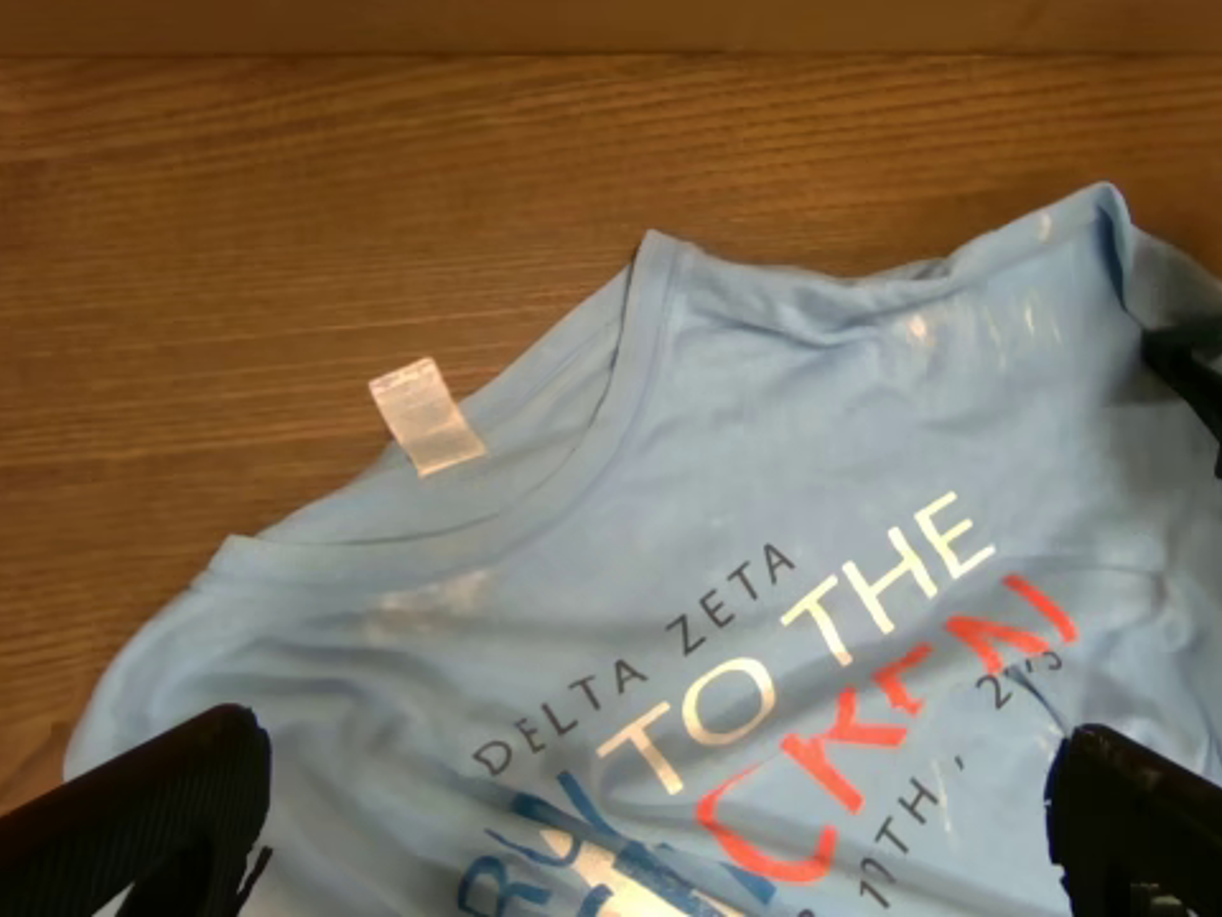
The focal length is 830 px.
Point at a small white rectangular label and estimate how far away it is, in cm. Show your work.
Location: (416, 403)
Edge pixels: (396, 369), (452, 464)
Apparent size = √((452 − 396)² + (464 − 369)²) = 110 px
True size ≈ 4.4 cm
Depth = focal length × true size ÷ apparent size = 830 × 4.4 ÷ 110 = 33.2 cm
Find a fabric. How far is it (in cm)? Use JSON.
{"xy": [670, 666], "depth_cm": 31.9}
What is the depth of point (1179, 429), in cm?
38.2
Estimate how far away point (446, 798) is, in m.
0.297
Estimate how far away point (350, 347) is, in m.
0.325
